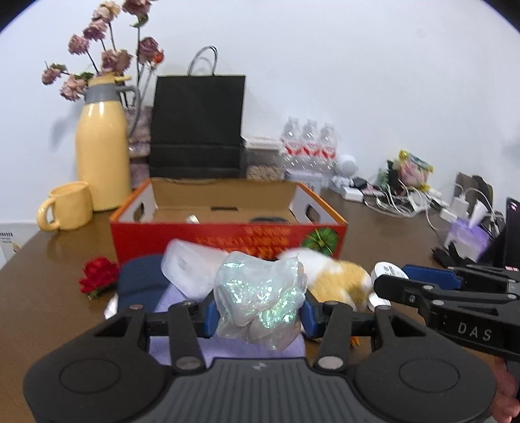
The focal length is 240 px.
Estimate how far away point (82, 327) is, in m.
0.196
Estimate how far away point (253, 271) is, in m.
0.133
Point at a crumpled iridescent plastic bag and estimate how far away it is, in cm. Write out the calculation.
Pixel: (258, 298)
Opposite edges: (214, 297), (302, 305)
Size in the image = √((302 − 214)² + (305 − 297)²) = 88 px
True size ≈ 4.7 cm
Depth = focal length × true size ÷ size in the image = 240 × 4.7 ÷ 88 = 12.8 cm
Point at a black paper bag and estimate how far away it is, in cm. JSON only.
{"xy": [198, 127], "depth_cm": 58.6}
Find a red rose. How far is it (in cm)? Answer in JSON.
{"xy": [97, 280], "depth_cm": 23.1}
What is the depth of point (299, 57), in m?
0.617
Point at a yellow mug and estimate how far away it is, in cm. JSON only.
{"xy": [67, 210], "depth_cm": 36.1}
